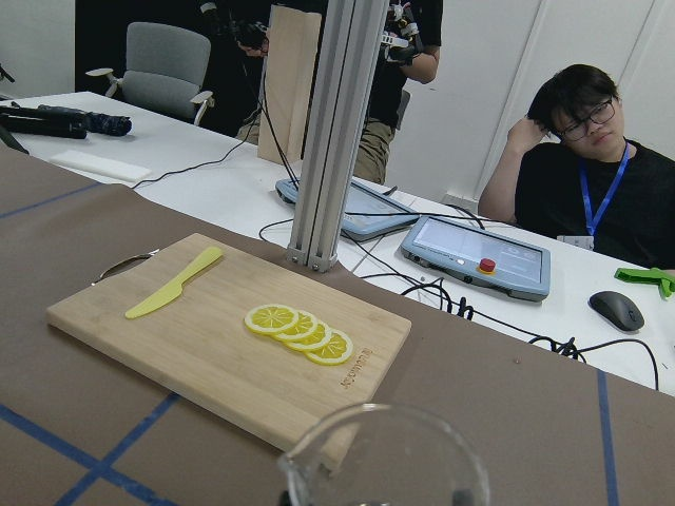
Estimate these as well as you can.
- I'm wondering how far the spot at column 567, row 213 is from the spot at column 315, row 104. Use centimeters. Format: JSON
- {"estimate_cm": 101.1}
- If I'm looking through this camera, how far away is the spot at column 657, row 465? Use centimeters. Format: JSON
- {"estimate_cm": 48.8}
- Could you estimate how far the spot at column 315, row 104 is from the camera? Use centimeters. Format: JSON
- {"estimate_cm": 58.9}
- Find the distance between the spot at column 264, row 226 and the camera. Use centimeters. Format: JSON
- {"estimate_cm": 101.3}
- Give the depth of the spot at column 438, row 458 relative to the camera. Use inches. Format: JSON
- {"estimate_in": 17.4}
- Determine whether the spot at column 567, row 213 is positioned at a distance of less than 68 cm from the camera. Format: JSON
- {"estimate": false}
